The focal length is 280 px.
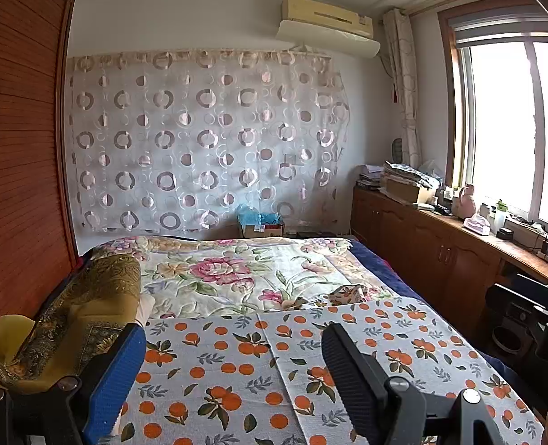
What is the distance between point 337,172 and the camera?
7.298ft

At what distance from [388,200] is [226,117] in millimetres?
1297

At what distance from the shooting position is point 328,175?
219.9cm

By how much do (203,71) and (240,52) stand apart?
313 millimetres

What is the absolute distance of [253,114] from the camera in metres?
1.937

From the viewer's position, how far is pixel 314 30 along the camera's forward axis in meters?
1.680

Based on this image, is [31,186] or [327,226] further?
[327,226]

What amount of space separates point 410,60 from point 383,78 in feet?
1.197

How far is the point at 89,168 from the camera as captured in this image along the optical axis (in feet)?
5.602

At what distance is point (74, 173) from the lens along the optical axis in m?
1.680

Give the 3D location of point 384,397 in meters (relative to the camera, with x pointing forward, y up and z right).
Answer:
(0.066, -0.049, 0.035)

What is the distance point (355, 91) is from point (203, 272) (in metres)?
1.911

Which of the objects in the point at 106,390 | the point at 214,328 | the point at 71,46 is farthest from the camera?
the point at 71,46

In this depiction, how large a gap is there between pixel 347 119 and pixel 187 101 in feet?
4.105

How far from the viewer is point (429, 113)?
71.90 inches

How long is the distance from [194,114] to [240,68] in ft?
1.597

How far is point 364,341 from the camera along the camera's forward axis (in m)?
0.388

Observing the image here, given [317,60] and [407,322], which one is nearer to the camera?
[407,322]

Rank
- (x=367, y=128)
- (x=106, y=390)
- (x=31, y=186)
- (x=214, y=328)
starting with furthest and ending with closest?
(x=367, y=128), (x=31, y=186), (x=214, y=328), (x=106, y=390)

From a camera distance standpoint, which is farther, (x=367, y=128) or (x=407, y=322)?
(x=367, y=128)

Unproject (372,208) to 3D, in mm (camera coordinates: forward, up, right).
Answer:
(2092, 123, 771)

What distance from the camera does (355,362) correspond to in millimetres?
82

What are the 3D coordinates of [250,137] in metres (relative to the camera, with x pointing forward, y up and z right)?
(1.983, 0.625, -0.161)
